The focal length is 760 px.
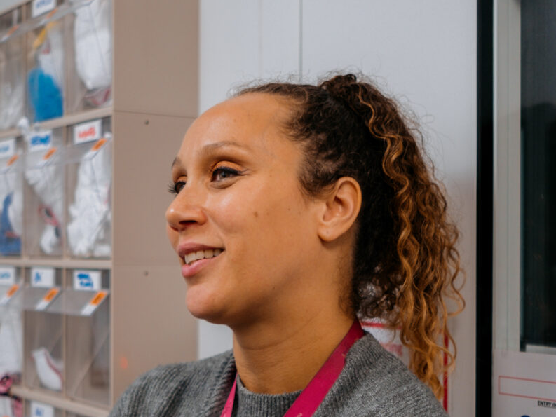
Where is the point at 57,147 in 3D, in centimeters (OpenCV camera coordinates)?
(-56, -15, 195)

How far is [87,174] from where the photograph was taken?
1838 millimetres

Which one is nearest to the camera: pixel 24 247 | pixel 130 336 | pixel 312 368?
pixel 312 368

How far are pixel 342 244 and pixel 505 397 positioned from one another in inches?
14.8

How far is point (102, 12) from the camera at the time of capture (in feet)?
5.98

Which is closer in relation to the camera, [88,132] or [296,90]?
[296,90]

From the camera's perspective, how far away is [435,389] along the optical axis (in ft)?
4.10

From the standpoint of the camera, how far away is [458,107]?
1.31 meters

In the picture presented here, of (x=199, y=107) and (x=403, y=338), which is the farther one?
(x=199, y=107)

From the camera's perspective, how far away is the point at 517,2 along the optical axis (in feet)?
4.05

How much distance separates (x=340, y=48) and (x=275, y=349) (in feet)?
2.31

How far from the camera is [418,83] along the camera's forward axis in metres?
1.38

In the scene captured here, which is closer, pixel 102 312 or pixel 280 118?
pixel 280 118

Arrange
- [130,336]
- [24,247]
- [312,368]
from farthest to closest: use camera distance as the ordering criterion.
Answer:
1. [24,247]
2. [130,336]
3. [312,368]

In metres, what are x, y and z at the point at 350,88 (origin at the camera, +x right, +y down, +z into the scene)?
(0.12, -0.19, 1.22)

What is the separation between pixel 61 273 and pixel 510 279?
1.19 metres

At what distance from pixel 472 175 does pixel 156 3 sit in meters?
0.96

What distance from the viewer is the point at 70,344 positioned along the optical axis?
1.93 metres

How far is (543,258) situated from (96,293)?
3.46 ft

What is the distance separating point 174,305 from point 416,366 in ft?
2.58

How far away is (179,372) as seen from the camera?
1286 mm

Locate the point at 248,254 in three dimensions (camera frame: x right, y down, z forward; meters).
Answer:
(-0.04, 0.06, 1.04)

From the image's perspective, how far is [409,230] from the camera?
1150 millimetres
